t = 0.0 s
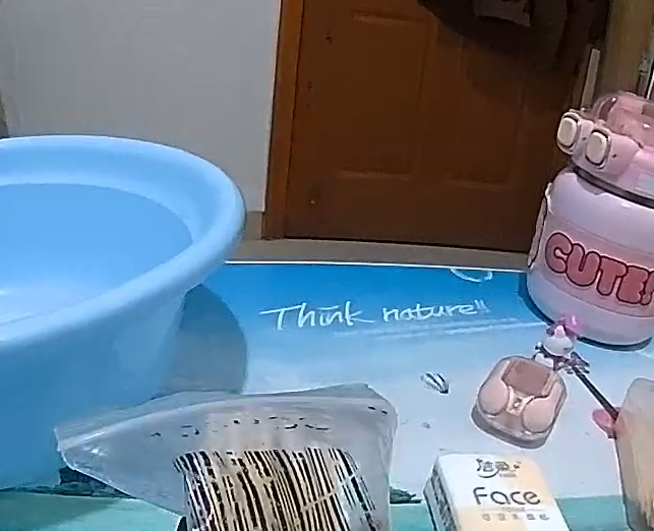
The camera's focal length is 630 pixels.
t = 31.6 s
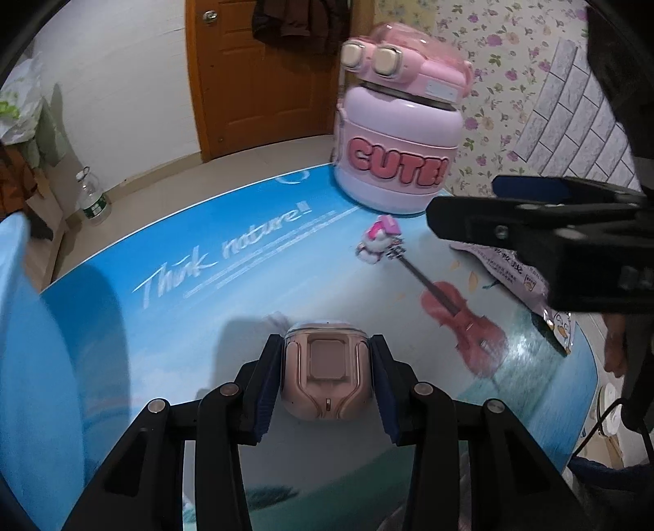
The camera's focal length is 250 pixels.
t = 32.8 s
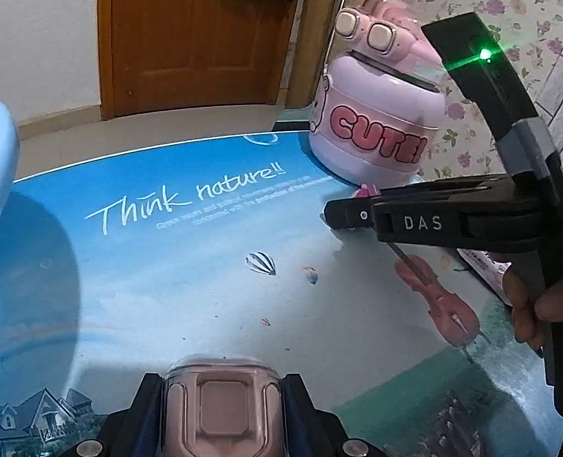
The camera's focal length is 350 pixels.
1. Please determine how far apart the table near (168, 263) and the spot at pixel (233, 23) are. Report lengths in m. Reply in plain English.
The distance separating the table near (168, 263) and the spot at pixel (233, 23) is roughly 1.54 m.
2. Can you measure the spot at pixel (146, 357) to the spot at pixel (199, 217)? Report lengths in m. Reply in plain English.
The distance separating the spot at pixel (146, 357) and the spot at pixel (199, 217) is roughly 0.10 m.
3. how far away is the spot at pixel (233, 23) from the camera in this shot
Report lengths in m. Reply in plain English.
Relative to the camera, the spot at pixel (233, 23) sits at a depth of 1.37 m.
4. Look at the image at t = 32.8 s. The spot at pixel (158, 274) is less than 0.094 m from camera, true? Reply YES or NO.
NO
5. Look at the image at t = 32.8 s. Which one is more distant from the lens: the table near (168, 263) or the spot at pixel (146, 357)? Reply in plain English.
Looking at the table near (168, 263) and the spot at pixel (146, 357), the one further back is the table near (168, 263).
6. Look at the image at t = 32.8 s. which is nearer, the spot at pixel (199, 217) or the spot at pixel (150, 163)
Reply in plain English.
In the comparison between the spot at pixel (199, 217) and the spot at pixel (150, 163), the closer to the camera is the spot at pixel (199, 217).
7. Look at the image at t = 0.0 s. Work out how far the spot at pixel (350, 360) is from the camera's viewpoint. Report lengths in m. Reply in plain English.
Measured from the camera, the spot at pixel (350, 360) is 0.34 m away.
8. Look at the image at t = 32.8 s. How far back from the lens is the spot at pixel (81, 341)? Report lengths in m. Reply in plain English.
The z-distance from the camera to the spot at pixel (81, 341) is 0.13 m.
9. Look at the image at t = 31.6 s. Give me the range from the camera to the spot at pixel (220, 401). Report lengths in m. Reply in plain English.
Measured from the camera, the spot at pixel (220, 401) is 0.07 m away.
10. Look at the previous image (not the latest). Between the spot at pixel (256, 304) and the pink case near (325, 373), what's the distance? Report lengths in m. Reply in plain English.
The distance from the spot at pixel (256, 304) to the pink case near (325, 373) is 0.07 m.
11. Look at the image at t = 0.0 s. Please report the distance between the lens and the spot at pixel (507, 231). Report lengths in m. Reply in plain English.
The distance from the camera to the spot at pixel (507, 231) is 1.91 m.
